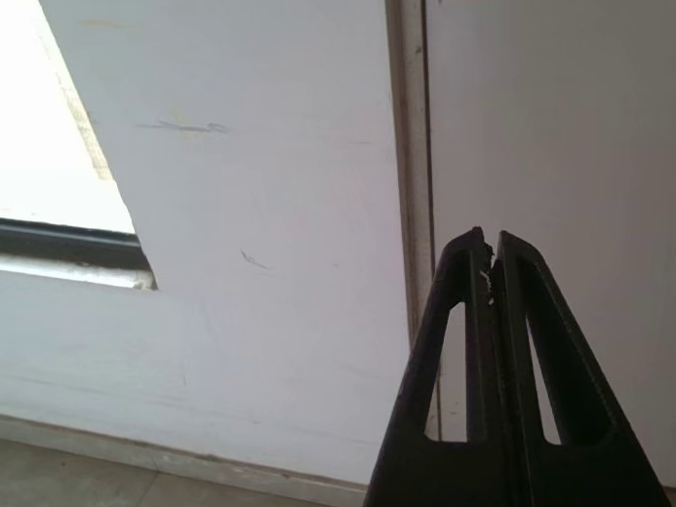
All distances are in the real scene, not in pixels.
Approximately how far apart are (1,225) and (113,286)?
251mm

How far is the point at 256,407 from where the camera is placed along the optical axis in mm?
1187

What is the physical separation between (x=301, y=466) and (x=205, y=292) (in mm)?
446

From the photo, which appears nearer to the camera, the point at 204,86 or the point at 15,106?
the point at 204,86

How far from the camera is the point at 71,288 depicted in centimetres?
114.1

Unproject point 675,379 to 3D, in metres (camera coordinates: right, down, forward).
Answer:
(0.484, 0.181, 0.857)

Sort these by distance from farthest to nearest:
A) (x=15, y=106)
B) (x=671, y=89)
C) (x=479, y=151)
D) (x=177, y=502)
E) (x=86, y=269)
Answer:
(x=177, y=502)
(x=86, y=269)
(x=15, y=106)
(x=479, y=151)
(x=671, y=89)

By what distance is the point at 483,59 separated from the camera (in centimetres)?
68.3

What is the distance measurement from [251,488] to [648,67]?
3.654 ft

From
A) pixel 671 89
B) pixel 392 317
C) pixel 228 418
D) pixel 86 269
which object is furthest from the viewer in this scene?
pixel 228 418

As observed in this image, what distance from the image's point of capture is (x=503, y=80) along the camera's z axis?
68.7 cm

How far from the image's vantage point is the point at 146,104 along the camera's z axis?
33.27 inches

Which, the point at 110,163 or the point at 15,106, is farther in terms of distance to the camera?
the point at 15,106

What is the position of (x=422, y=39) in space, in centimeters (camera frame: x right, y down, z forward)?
(9.3, -23.1, 69.5)

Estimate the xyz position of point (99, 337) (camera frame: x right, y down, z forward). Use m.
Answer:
(-0.414, 0.151, 1.204)

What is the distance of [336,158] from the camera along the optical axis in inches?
31.30

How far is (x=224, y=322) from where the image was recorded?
1.060 metres

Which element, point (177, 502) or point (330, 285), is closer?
point (330, 285)

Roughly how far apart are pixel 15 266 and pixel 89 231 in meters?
0.146

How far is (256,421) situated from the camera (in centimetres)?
121.5

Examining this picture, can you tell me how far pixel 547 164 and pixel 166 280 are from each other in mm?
614

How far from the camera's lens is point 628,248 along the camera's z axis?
755 mm

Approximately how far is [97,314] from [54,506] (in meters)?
0.519
